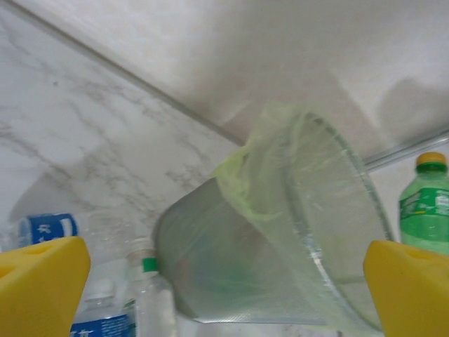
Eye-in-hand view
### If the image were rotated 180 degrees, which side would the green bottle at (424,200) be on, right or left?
left

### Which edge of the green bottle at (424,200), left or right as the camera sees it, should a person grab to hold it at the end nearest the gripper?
left

